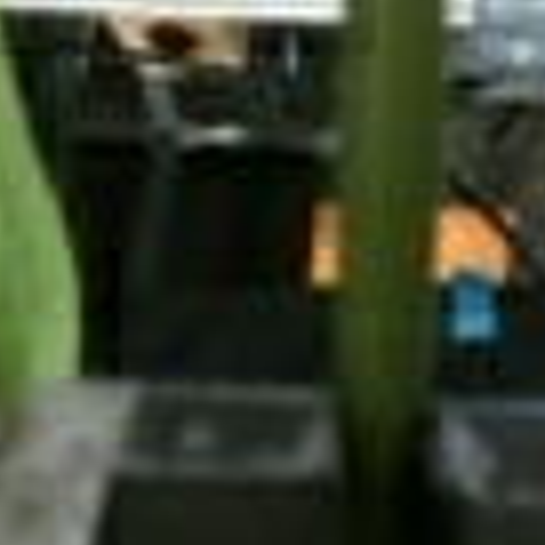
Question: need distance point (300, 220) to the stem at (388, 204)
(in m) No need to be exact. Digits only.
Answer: 2.1

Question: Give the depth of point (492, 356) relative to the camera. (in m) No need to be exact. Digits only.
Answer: 1.1

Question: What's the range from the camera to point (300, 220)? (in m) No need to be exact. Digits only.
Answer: 2.2

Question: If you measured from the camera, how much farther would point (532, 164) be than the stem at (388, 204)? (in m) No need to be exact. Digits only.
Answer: 2.1

